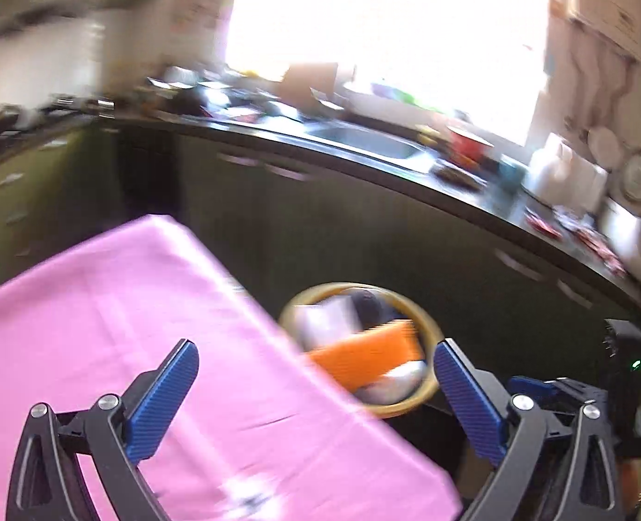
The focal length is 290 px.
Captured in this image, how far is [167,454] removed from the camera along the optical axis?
173 mm

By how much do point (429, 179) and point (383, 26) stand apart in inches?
32.10

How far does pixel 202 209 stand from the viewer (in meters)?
0.960

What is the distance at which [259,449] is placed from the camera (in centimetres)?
19.8

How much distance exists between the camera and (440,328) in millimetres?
708

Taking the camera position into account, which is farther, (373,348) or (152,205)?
(152,205)

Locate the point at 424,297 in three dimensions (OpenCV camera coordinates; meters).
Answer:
(0.265, 0.094, 0.691)

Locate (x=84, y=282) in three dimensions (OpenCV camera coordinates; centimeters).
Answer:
(-32.5, 2.9, 29.4)

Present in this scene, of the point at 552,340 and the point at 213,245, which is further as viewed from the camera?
the point at 213,245

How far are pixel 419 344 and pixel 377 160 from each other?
17.11 inches

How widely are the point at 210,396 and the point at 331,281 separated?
60.7 centimetres

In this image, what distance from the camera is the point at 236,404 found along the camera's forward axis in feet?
0.747

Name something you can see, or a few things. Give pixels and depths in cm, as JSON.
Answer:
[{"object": "sink", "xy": [365, 142], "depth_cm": 95.2}]

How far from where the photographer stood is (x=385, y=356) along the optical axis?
0.330 metres

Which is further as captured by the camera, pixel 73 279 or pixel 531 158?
pixel 531 158

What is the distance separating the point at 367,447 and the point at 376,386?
0.396 ft

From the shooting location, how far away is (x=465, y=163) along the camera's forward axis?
0.806 meters

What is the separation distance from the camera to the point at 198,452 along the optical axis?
0.598ft
